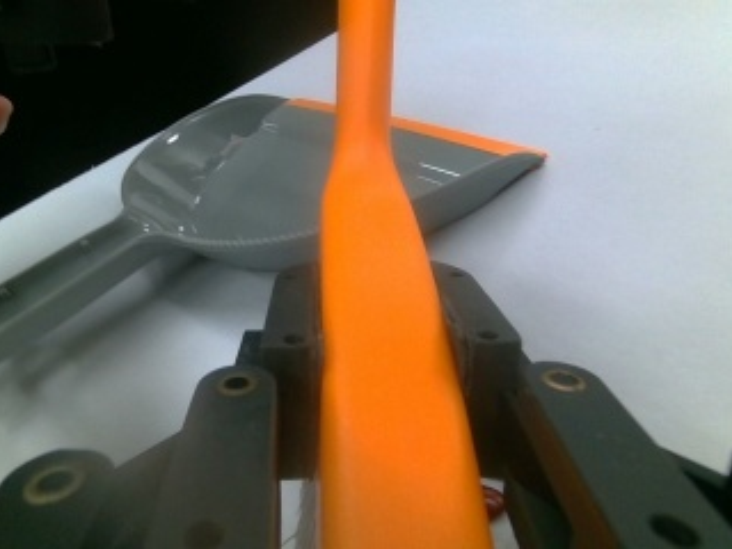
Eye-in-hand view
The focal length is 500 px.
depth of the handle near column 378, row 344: 81 millimeters
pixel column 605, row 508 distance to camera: 49 millimeters
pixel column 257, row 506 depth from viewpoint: 48 millimeters
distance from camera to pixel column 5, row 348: 162 millimeters
